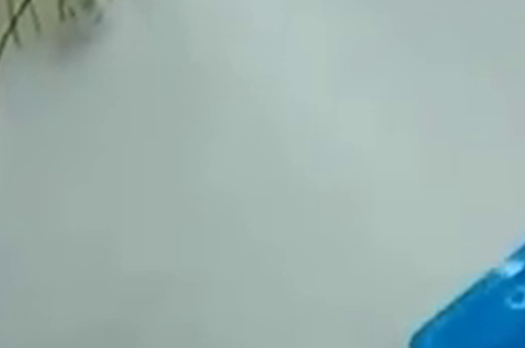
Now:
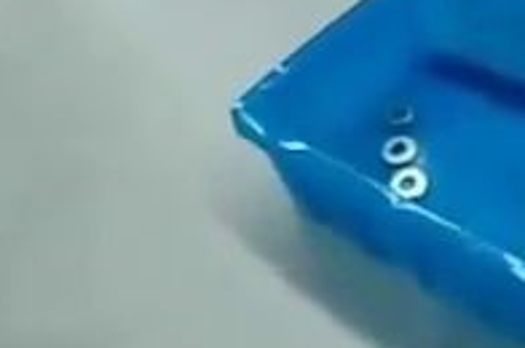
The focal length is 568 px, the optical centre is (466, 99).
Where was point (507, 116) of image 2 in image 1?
out of view
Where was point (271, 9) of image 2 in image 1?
[427, 152]
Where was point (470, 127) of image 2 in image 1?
out of view
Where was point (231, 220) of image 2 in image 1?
out of view
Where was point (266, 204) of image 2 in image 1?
out of view
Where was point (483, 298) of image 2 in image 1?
out of view
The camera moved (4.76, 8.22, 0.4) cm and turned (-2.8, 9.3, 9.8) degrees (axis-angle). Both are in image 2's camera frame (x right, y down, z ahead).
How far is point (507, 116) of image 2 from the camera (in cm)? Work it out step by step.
In image 1: out of view, so can't triangulate
Depth ≈ 25.1 cm
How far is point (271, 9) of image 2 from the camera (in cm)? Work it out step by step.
In image 1: (427, 152)
Lens distortion: too large to triangulate
Depth ≈ 34.4 cm
